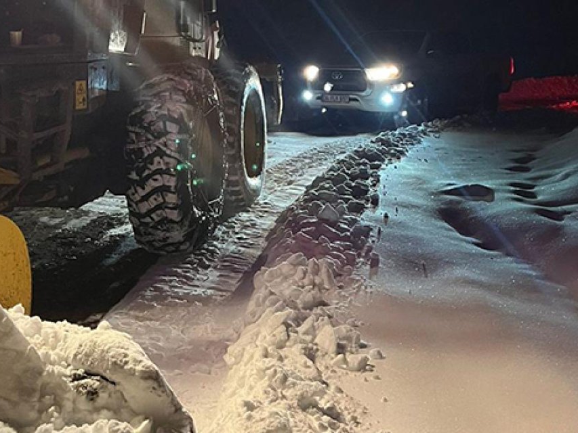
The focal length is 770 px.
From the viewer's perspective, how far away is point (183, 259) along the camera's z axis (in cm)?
549

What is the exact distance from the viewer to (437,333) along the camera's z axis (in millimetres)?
3891

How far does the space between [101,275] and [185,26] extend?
2162mm

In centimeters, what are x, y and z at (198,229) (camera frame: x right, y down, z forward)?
(-65, 9, 550)

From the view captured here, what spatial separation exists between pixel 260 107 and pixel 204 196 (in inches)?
92.2

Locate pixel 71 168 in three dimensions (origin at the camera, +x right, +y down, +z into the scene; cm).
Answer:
(-135, -30, 477)

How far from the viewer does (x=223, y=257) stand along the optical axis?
559 cm

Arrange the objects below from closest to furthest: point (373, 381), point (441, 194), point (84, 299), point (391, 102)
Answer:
point (373, 381), point (84, 299), point (441, 194), point (391, 102)

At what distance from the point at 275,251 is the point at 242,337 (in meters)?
1.55

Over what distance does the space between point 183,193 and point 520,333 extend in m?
2.40

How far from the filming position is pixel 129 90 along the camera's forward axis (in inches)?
215

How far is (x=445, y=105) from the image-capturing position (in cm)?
1524

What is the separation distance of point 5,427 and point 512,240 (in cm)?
458

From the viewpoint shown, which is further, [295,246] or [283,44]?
[283,44]

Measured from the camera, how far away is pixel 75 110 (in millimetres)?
4481

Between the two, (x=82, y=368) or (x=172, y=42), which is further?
(x=172, y=42)

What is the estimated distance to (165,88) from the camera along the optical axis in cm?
523

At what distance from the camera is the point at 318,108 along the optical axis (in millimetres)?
14402

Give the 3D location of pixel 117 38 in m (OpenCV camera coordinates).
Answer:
(-1.11, -1.15, 4.98)

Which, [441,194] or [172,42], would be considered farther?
[441,194]

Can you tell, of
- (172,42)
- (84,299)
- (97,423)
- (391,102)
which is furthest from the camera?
(391,102)

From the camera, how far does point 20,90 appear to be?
4.05 metres

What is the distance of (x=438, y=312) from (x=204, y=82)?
8.27 feet
